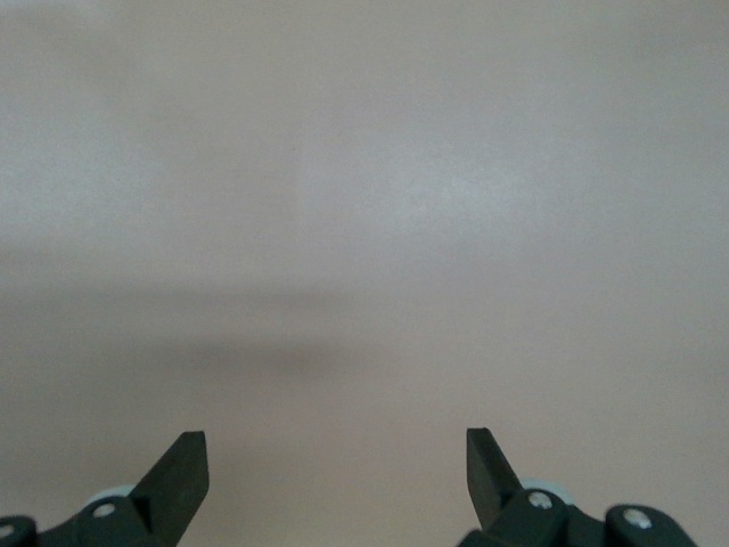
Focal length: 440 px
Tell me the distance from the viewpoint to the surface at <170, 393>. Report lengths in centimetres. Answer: 62.3 cm
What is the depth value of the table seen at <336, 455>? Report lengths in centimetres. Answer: 62.9 cm
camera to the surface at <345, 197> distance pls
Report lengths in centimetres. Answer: 59.2 cm
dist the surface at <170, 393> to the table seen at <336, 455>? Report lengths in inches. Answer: 9.9 in
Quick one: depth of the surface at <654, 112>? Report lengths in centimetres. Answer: 57.3 cm
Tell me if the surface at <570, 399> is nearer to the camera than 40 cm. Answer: no
